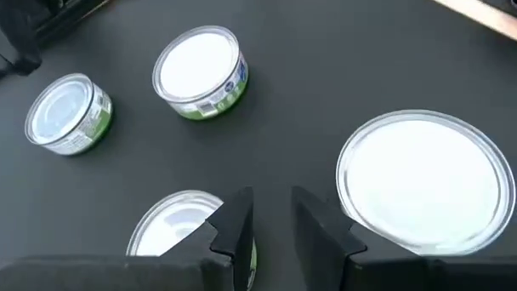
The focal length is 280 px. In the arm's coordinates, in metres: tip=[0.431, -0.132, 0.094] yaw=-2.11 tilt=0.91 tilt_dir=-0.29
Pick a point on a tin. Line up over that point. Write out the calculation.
Tin: pixel (425, 182)
Spot straight below the gripper: (305, 246)
Error right in the picture ≈ 0.073 m
Error up in the picture ≈ 0.023 m
Picture right, in the arm's axes = (cos(yaw), sin(yaw)) = (cos(-2.11), sin(-2.11)) = (-0.513, -0.858)
Picture up, in the arm's axes = (-sin(yaw), cos(yaw)) = (0.858, -0.513)
Move = error right · picture right + error up · picture up = 0.073 · (-0.513, -0.858) + 0.023 · (0.858, -0.513) = (-0.018, -0.074) m
New position = tip + move = (0.431, -0.132) + (-0.018, -0.074) = (0.413, -0.206) m
Distance to move = √((-0.018)² + (-0.074)²) = 0.076 m
Lined up before moving (within 0.02 m)? 0.076 ≥ 0.02, so no
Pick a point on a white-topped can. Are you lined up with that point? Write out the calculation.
White-topped can: pixel (200, 73)
Spot straight below the gripper: (305, 246)
Error right in the picture ≈ -0.069 m
Error up in the picture ≈ 0.142 m
Picture right, in the arm's axes = (cos(yaw), sin(yaw)) = (cos(-2.11), sin(-2.11)) = (-0.513, -0.858)
Picture up, in the arm's axes = (-sin(yaw), cos(yaw)) = (0.858, -0.513)
Move = error right · picture right + error up · picture up = -0.069 · (-0.513, -0.858) + 0.142 · (0.858, -0.513) = (0.157, -0.014) m
New position = tip + move = (0.431, -0.132) + (0.157, -0.014) = (0.588, -0.146) m
Distance to move = √(0.157² + (-0.014)²) = 0.158 m
Lined up (within 0.02 m)? 0.158 ≥ 0.02, so no
